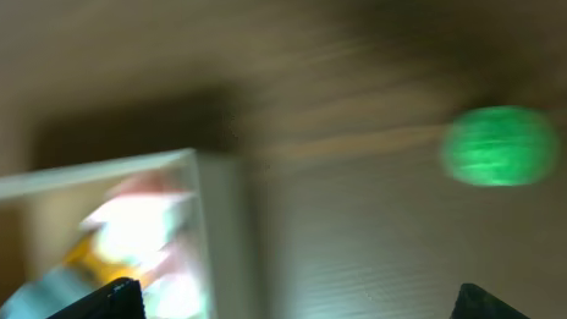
> Report the depth value at the point at (x=462, y=194). In centimetres, please. Roughly is fine.
The camera is 27 cm from the point at (x=462, y=194).
> dist the point at (x=353, y=73) to the point at (x=116, y=135) in centimetres? Roughly is fine.
roughly 19 cm
> I'm wondering how far the point at (x=204, y=4) is from the point at (x=458, y=135). In centimetres, please. Roughly is fine.
~21 cm
> How far does the point at (x=75, y=55) sit from the point at (x=462, y=194) in centimetres? Roughly is fine.
Approximately 32 cm.
> Who's closer to the camera, the point at (x=458, y=135) or the point at (x=116, y=135)?
The point at (x=458, y=135), I think.
> The point at (x=75, y=55) is less than 49 cm from camera, true?
yes
